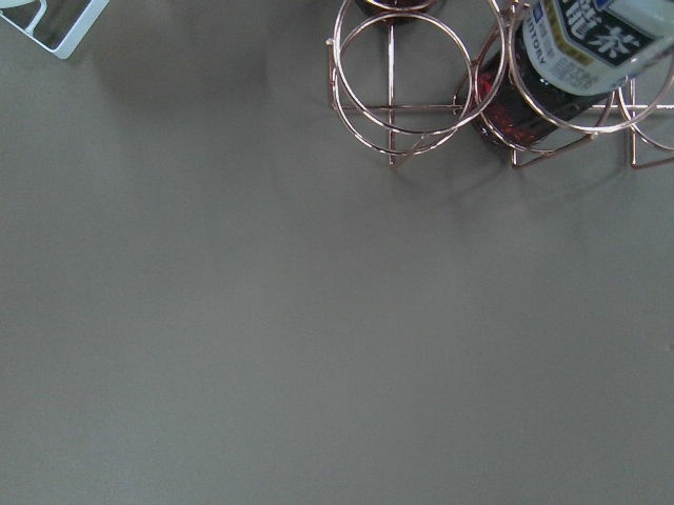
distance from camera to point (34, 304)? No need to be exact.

357 mm

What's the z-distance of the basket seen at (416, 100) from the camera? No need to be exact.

358 mm

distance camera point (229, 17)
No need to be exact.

355 mm

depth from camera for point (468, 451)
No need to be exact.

363 mm

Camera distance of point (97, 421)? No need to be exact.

359 mm

